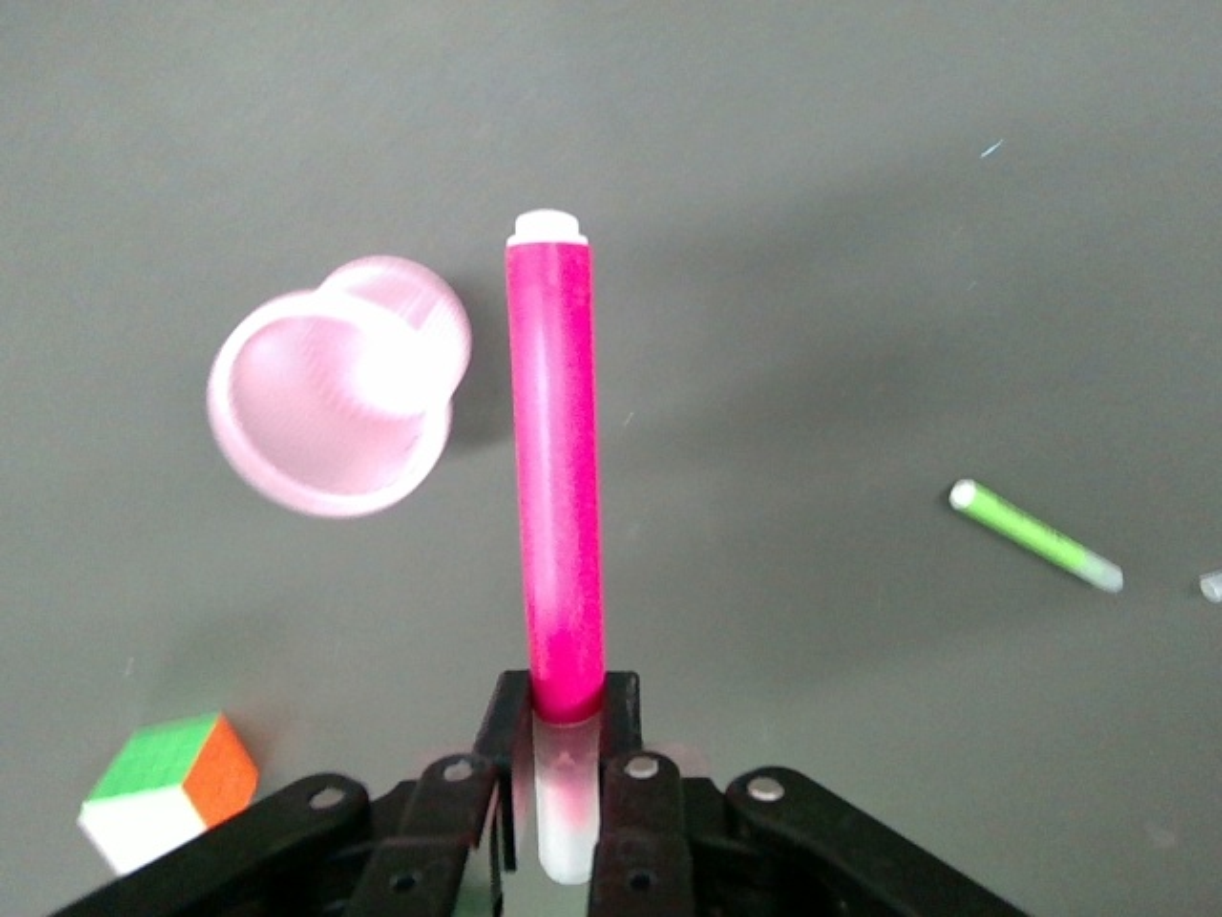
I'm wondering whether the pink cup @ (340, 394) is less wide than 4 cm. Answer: no
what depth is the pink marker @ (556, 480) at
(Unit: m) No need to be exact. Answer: That's 0.13 m.
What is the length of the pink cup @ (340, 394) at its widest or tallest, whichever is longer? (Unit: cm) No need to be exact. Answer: My estimate is 13 cm.
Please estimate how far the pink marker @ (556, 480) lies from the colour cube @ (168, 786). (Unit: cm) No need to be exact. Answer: Close to 42 cm.
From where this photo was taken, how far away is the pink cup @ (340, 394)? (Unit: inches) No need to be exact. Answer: Somewhere near 15 in.
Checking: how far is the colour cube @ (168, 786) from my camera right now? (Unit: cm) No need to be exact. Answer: Estimated at 43 cm.
